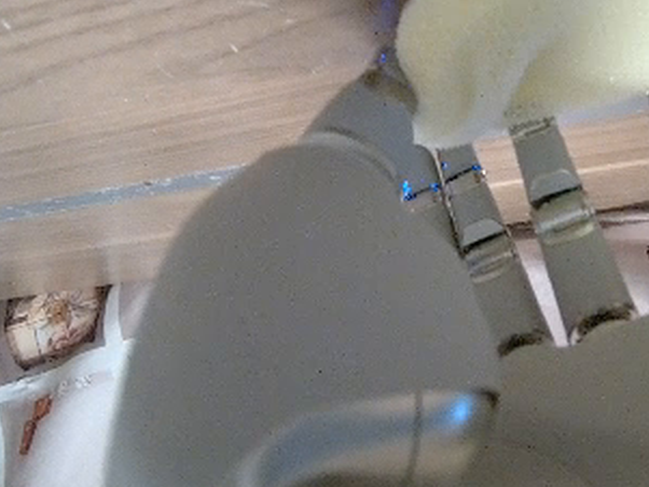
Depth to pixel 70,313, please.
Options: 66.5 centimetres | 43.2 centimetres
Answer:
66.5 centimetres
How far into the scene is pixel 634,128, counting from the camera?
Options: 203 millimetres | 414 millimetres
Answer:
203 millimetres
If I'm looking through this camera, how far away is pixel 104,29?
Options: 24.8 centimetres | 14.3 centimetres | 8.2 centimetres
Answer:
14.3 centimetres
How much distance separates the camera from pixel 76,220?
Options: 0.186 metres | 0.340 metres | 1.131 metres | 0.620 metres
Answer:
0.340 metres
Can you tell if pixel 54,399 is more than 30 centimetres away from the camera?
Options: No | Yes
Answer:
Yes
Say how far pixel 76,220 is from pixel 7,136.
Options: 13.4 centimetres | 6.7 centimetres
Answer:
13.4 centimetres
